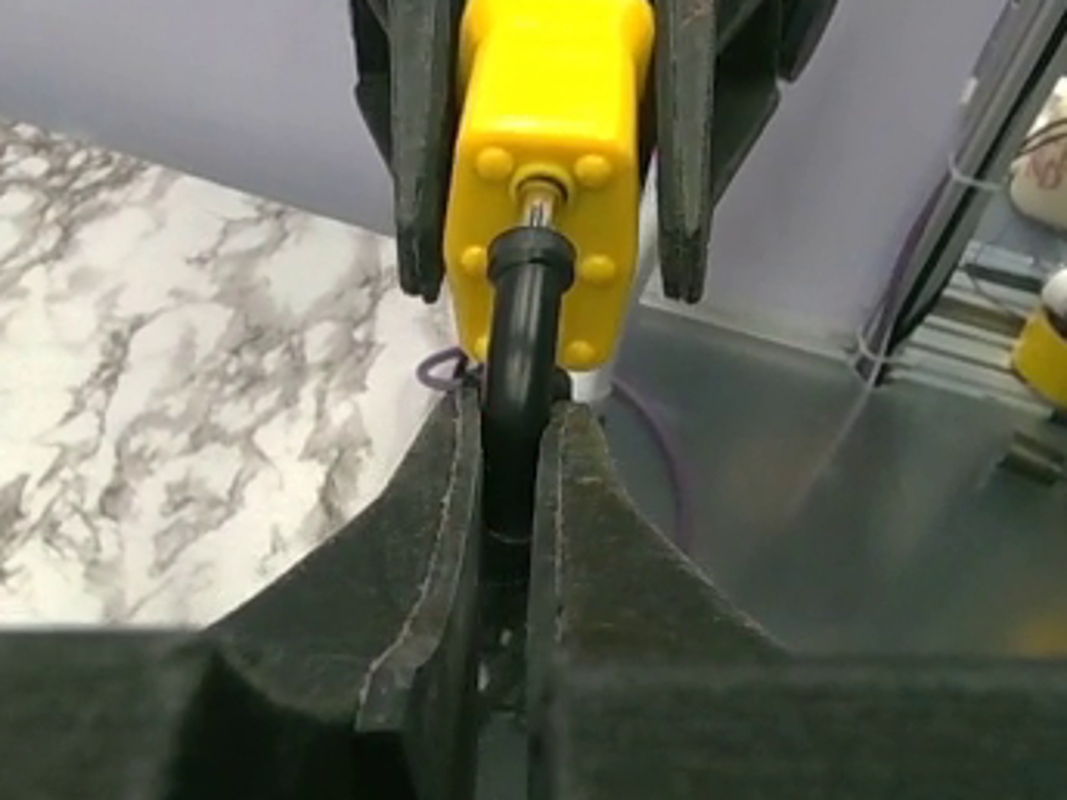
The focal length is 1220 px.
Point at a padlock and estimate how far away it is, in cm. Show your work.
Position in the image: (553, 141)
Edge pixels: (453, 166), (642, 182)
Span in the image = sqrt((642 - 453)**2 + (182 - 166)**2) = 190 px
Physical span ~ 2.4 cm
Depth = focal length * physical span / span in the image = 1220 * 2.4 / 190 = 15.4 cm
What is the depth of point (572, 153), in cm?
15.1
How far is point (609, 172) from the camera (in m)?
0.152
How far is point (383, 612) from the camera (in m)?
0.083
